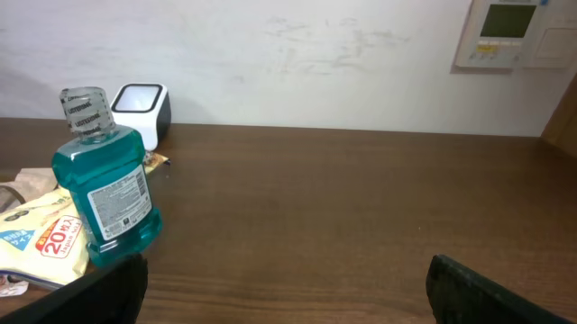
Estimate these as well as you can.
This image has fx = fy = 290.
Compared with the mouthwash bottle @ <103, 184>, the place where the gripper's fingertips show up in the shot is lower.
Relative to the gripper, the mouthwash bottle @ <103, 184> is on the left.
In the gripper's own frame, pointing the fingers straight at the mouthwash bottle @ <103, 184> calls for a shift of 16.1 cm to the left and 5.3 cm down.
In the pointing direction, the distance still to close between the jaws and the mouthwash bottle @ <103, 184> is 15.0 cm.
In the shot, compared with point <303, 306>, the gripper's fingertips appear higher.
